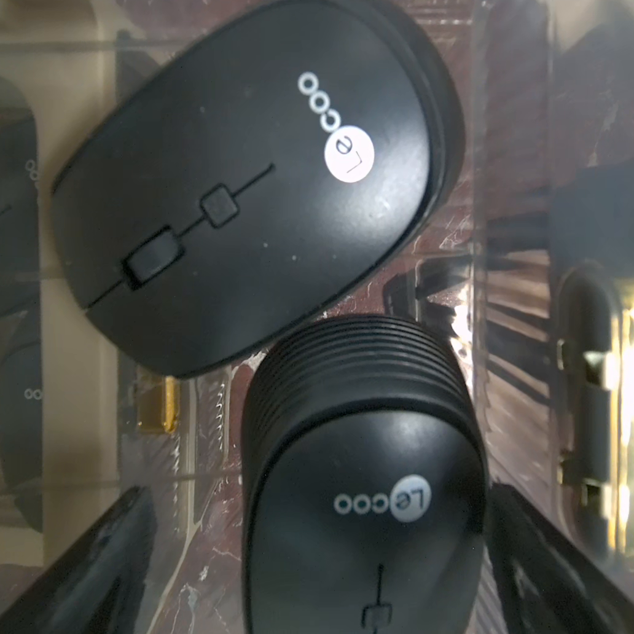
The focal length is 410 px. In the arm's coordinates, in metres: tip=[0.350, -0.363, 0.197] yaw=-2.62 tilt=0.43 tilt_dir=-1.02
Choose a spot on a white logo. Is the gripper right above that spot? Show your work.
White logo: at (407, 503)
Spot straight below the gripper: (318, 503)
Gap right in the image ~ 0.018 m
Gap up in the image ~ 0.006 m
Image right, in the arm's axes = (cos(yaw), sin(yaw)) = (cos(-2.62), sin(-2.62)) = (-0.867, -0.498)
Image up, in the arm's axes = (-sin(yaw), cos(yaw)) = (0.498, -0.867)
Move = gap right * image right + gap up * image up = 0.018 * (-0.867, -0.498) + 0.006 * (0.498, -0.867) = (-0.013, -0.014) m
Target = tip + move = (0.350, -0.363) + (-0.013, -0.014) = (0.337, -0.377) m
Distance to move = sqrt((-0.013)**2 + (-0.014)**2) = 0.019 m
Lined up (within 0.02 m)? 0.019 < 0.02, so yes
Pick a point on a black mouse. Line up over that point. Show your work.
Black mouse: at (268, 170)
Spot straight below the gripper: (318, 503)
Gap right in the image ~ -0.009 m
Gap up in the image ~ 0.069 m
Image right, in the arm's axes = (cos(yaw), sin(yaw)) = (cos(-2.62), sin(-2.62)) = (-0.867, -0.498)
Image up, in the arm's axes = (-sin(yaw), cos(yaw)) = (0.498, -0.867)
Move = gap right * image right + gap up * image up = -0.009 * (-0.867, -0.498) + 0.069 * (0.498, -0.867) = (0.042, -0.055) m
Target = tip + move = (0.350, -0.363) + (0.042, -0.055) = (0.392, -0.418) m
Distance to move = sqrt(0.042**2 + (-0.055)**2) = 0.069 m
Lined up already (within 0.02 m)? 0.069 >= 0.02, so no
